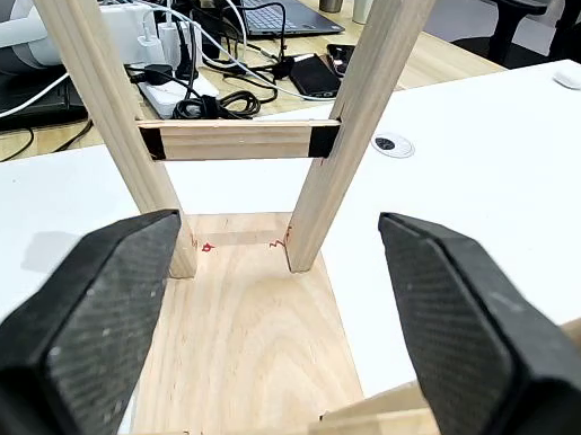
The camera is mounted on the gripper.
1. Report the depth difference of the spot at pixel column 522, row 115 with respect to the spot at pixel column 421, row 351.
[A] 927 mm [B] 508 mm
B
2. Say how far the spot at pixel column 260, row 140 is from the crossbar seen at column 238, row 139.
13 mm
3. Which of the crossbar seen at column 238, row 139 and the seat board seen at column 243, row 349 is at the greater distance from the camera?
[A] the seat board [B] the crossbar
A
